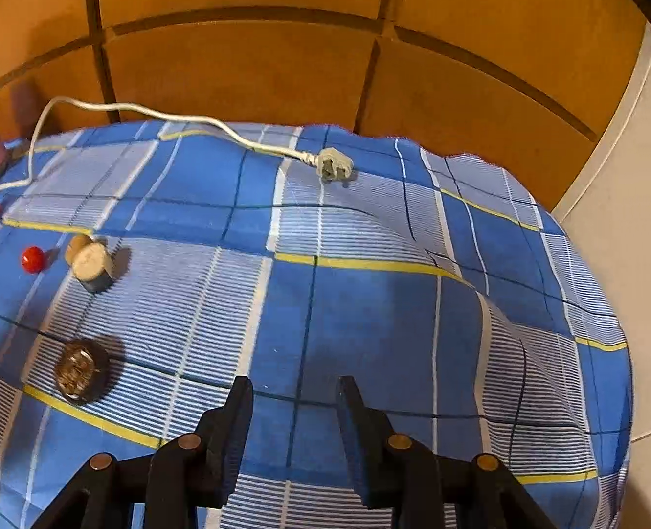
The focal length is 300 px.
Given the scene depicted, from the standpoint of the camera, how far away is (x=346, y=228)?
241 millimetres

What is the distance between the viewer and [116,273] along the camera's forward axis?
0.662 feet

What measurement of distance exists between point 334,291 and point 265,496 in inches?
5.90

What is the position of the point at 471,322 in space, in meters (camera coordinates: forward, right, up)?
(0.206, 0.111, -0.040)

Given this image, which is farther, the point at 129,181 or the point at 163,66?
the point at 163,66

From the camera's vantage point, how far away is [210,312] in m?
0.197

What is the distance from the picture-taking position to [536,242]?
1.073 ft

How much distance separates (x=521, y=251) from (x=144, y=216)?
40.8 centimetres

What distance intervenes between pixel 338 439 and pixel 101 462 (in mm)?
141

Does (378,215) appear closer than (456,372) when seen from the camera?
No

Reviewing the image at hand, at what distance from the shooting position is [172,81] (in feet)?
1.074

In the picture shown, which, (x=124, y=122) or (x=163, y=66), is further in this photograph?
(x=124, y=122)

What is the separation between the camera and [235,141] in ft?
1.070

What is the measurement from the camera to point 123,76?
306mm

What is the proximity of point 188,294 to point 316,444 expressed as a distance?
0.449 feet

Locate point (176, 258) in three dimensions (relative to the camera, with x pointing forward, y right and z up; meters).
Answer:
(0.220, -0.118, 0.007)

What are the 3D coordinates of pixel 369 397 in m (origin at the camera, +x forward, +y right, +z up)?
(0.180, 0.030, -0.085)

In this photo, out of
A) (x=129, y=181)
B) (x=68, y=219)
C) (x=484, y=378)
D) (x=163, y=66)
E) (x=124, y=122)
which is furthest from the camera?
(x=124, y=122)

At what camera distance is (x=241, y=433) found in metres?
0.082

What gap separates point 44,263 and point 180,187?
0.518 ft

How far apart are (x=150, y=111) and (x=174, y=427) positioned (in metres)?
0.370

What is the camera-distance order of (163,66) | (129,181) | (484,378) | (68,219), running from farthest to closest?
(163,66) > (129,181) > (68,219) > (484,378)

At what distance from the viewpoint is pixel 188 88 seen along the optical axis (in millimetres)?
338
